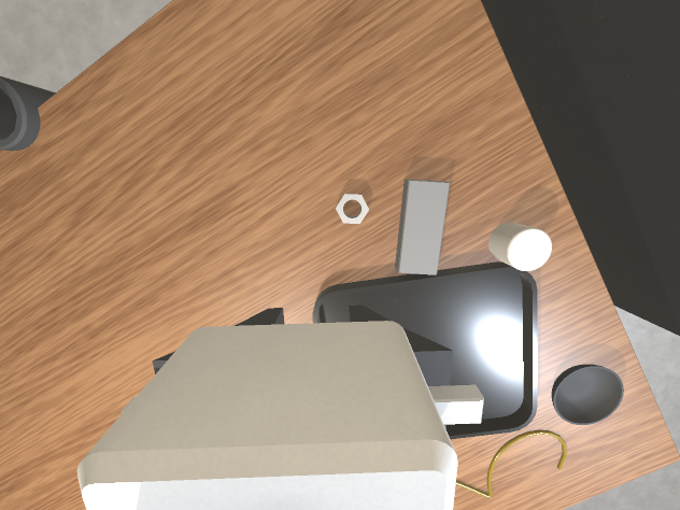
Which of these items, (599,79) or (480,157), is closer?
(480,157)

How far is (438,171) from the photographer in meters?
0.407

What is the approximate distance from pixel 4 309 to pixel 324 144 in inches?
21.26

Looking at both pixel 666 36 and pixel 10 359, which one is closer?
pixel 666 36

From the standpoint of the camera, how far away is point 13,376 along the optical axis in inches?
19.30

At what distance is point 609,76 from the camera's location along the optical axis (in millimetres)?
518

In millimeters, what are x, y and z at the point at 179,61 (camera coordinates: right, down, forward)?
(-200, -240, 379)

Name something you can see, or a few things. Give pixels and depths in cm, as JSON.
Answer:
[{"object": "tray", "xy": [465, 325], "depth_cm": 45.7}, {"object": "nut", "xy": [358, 215], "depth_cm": 40.2}, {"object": "block", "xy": [421, 226], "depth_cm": 39.3}, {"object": "bowl", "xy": [586, 394], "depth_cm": 48.2}, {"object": "cylinder", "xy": [520, 245], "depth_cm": 37.6}]

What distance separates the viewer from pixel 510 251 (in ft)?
1.240

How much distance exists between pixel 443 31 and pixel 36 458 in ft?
3.006

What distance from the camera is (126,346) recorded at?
0.475 meters

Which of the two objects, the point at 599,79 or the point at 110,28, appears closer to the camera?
the point at 599,79

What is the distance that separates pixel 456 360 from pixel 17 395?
0.710 m

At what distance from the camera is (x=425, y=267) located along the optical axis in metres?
0.407

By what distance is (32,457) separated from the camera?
0.529m

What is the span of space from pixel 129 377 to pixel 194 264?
22.6cm

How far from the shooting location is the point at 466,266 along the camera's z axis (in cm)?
43.7

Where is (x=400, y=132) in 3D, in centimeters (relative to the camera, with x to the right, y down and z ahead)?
(8.0, -15.9, 39.5)
